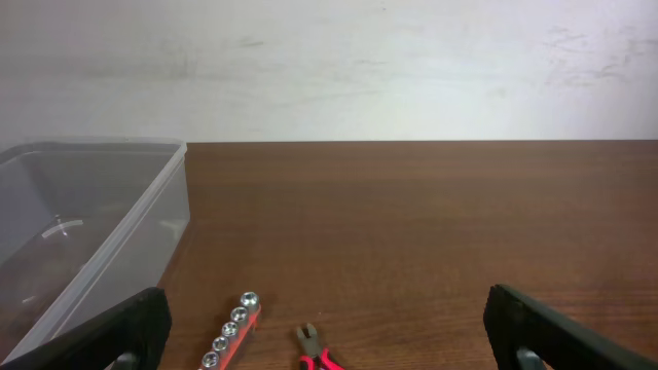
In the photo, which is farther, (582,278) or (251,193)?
(251,193)

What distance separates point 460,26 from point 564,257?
0.40 metres

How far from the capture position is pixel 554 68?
61.3cm

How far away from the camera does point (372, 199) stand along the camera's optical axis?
46.2 cm

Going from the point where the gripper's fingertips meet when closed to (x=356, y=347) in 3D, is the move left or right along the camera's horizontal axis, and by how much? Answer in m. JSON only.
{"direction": "right", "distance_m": 0.022}

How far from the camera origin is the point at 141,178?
379mm

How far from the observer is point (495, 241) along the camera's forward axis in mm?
393

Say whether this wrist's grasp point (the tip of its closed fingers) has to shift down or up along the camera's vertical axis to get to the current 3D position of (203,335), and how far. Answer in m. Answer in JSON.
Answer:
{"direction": "down", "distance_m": 0.089}

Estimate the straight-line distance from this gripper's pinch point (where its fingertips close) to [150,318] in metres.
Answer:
0.05

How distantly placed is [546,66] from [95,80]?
2.588 ft

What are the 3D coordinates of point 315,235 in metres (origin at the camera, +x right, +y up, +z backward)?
(-0.018, -0.058, -0.390)

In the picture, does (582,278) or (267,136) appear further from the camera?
(267,136)

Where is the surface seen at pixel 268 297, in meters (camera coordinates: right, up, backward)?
(-0.057, -0.103, -0.308)

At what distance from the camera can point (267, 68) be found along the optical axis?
1.841 feet

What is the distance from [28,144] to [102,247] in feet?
0.79

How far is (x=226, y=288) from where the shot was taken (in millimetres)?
315

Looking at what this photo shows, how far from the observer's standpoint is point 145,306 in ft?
0.27

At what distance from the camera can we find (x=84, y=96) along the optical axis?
552mm

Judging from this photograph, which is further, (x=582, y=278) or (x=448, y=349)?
(x=582, y=278)

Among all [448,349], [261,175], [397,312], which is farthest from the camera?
[261,175]

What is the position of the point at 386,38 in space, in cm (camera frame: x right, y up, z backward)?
(9.3, 24.6, -55.6)

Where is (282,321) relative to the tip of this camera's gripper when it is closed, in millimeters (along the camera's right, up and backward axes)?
(-40, -83, -191)

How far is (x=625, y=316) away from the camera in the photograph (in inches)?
12.01

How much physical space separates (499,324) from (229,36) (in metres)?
0.56

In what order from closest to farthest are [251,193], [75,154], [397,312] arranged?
[397,312] → [75,154] → [251,193]

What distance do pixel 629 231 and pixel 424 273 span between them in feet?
0.97

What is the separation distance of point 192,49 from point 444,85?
438mm
